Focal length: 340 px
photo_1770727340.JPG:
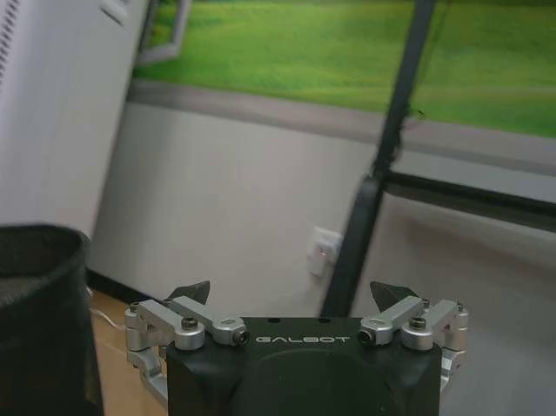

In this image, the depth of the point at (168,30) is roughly 1163 millimeters.
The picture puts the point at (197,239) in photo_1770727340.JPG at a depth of 1082 millimeters.
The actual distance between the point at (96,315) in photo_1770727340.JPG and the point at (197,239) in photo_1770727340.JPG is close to 384 millimeters.
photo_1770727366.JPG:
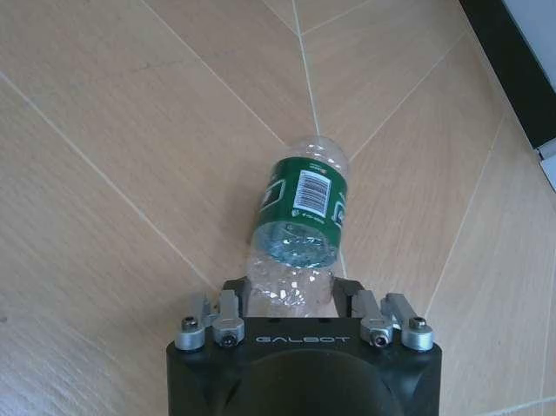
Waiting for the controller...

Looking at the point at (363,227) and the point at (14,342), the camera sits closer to the point at (14,342).
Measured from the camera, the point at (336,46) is 437 millimeters away.
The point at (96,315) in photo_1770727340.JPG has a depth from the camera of 1026 millimeters.
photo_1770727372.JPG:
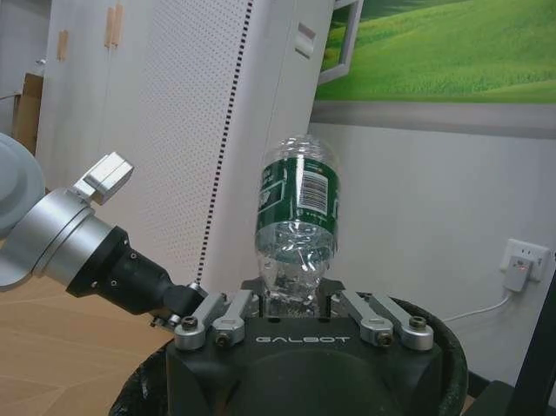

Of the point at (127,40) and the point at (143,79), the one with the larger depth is the point at (127,40).
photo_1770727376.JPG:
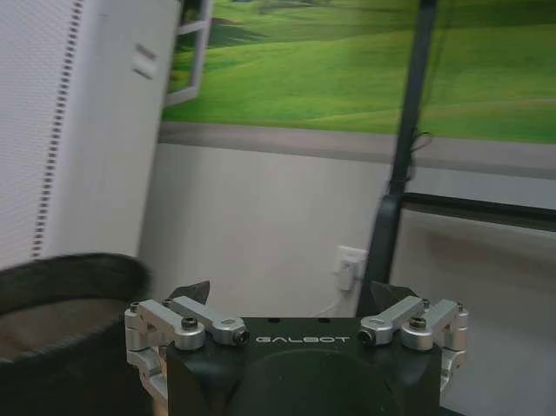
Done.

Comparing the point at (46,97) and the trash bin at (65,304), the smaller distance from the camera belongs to the trash bin at (65,304).
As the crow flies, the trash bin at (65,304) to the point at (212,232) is 727 millimeters.
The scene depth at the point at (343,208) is 1020 millimeters.
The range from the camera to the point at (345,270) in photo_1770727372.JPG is 1195 millimeters.
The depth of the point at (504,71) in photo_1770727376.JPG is 882 millimeters.
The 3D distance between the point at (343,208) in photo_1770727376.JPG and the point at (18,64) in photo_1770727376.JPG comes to 906 millimeters.
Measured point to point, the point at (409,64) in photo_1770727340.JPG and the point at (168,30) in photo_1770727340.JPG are 830 millimeters apart.
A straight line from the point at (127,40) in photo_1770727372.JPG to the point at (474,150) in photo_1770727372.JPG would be 1312 millimeters long.
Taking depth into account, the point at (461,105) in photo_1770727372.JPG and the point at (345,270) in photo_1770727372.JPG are 628 millimeters apart.
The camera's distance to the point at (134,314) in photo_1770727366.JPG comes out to 204 millimeters.
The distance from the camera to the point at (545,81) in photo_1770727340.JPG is 793 millimeters.
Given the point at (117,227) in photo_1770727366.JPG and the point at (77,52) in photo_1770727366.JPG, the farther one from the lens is the point at (77,52) in photo_1770727366.JPG.
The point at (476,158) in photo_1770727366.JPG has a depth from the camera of 506 millimeters.
